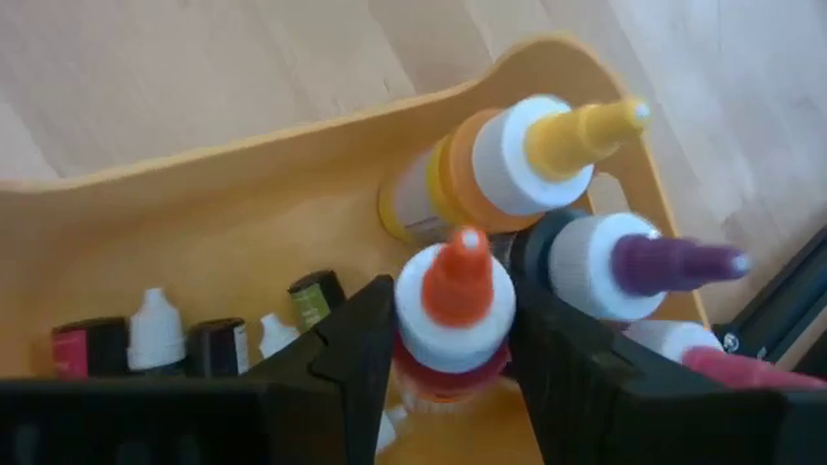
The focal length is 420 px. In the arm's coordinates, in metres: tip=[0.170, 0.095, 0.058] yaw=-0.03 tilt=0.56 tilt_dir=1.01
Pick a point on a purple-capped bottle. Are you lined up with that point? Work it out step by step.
Purple-capped bottle: pixel (646, 264)
Going straight down, the gripper lands at: (453, 304)
Error right in the picture: about 0.032 m
Error up in the picture: about 0.010 m
Picture right, in the arm's axes = (cos(yaw), sin(yaw)) = (cos(-0.03), sin(-0.03)) = (1.000, -0.030)
Picture up, in the arm's axes = (-sin(yaw), cos(yaw)) = (0.030, 1.000)
Move = error right * picture right + error up * picture up = 0.032 * (1.000, -0.030) + 0.010 * (0.030, 1.000) = (0.032, 0.009) m
New position = tip + move = (0.170, 0.095) + (0.032, 0.009) = (0.202, 0.104) m
Distance to move = sqrt(0.032^2 + 0.009^2) = 0.033 m
Lined up (within 0.02 m)? 0.033 >= 0.02, so no
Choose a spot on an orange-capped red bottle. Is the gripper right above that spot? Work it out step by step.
Orange-capped red bottle: pixel (452, 297)
Going straight down, the gripper lands at: (453, 304)
Error right in the picture: about -0.012 m
Error up in the picture: about 0.003 m
Picture right, in the arm's axes = (cos(yaw), sin(yaw)) = (cos(-0.03), sin(-0.03)) = (1.000, -0.030)
Picture up, in the arm's axes = (-sin(yaw), cos(yaw)) = (0.030, 1.000)
Move = error right * picture right + error up * picture up = -0.012 * (1.000, -0.030) + 0.003 * (0.030, 1.000) = (-0.012, 0.003) m
New position = tip + move = (0.170, 0.095) + (-0.012, 0.003) = (0.158, 0.098) m
Distance to move = sqrt((-0.012)^2 + 0.003^2) = 0.012 m
Lined up (within 0.02 m)? 0.012 < 0.02, so yes
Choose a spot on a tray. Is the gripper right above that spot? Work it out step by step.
Tray: pixel (260, 144)
Going straight down, the gripper lands at: (453, 304)
Error right in the picture: about -0.049 m
Error up in the picture: about 0.043 m
Picture right, in the arm's axes = (cos(yaw), sin(yaw)) = (cos(-0.03), sin(-0.03)) = (1.000, -0.030)
Picture up, in the arm's axes = (-sin(yaw), cos(yaw)) = (0.030, 1.000)
Move = error right * picture right + error up * picture up = -0.049 * (1.000, -0.030) + 0.043 * (0.030, 1.000) = (-0.048, 0.044) m
New position = tip + move = (0.170, 0.095) + (-0.048, 0.044) = (0.122, 0.139) m
Distance to move = sqrt((-0.048)^2 + 0.044^2) = 0.065 m
Lined up (within 0.02 m)? 0.065 >= 0.02, so no
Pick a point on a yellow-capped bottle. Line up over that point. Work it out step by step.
Yellow-capped bottle: pixel (543, 149)
Going straight down, the gripper lands at: (453, 304)
Error right in the picture: about 0.012 m
Error up in the picture: about 0.035 m
Picture right, in the arm's axes = (cos(yaw), sin(yaw)) = (cos(-0.03), sin(-0.03)) = (1.000, -0.030)
Picture up, in the arm's axes = (-sin(yaw), cos(yaw)) = (0.030, 1.000)
Move = error right * picture right + error up * picture up = 0.012 * (1.000, -0.030) + 0.035 * (0.030, 1.000) = (0.013, 0.035) m
New position = tip + move = (0.170, 0.095) + (0.013, 0.035) = (0.183, 0.130) m
Distance to move = sqrt(0.013^2 + 0.035^2) = 0.037 m
Lined up before the move (within 0.02 m)? 0.037 >= 0.02, so no
